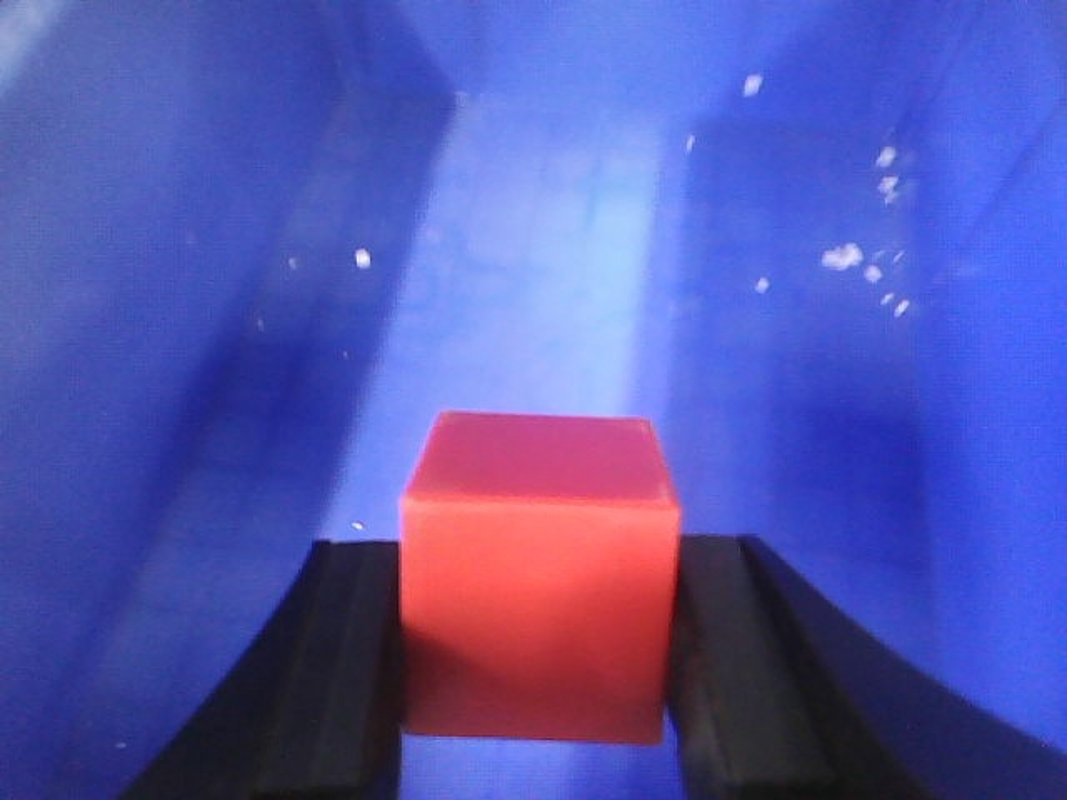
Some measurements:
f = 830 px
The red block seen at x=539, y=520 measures 3cm across.
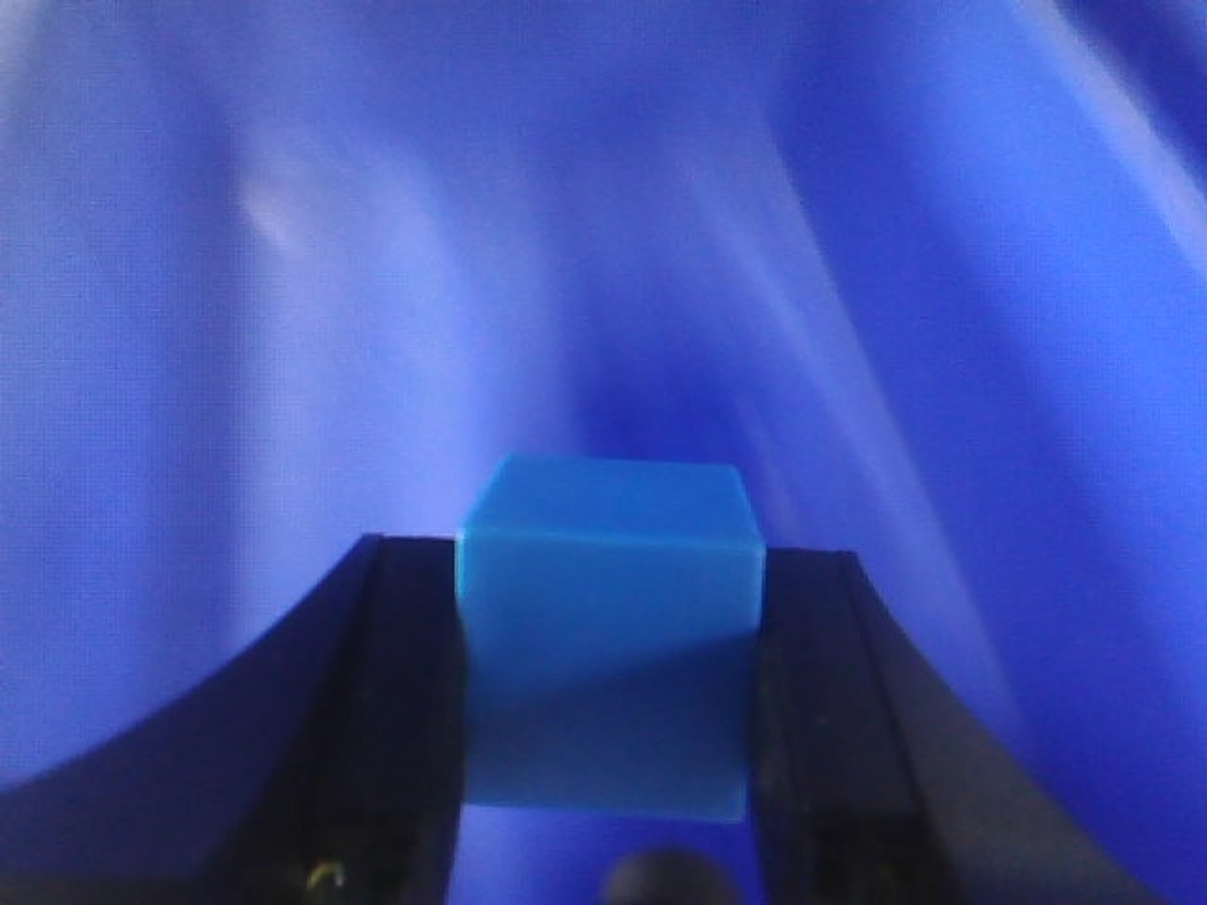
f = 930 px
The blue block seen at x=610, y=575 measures 3cm across.
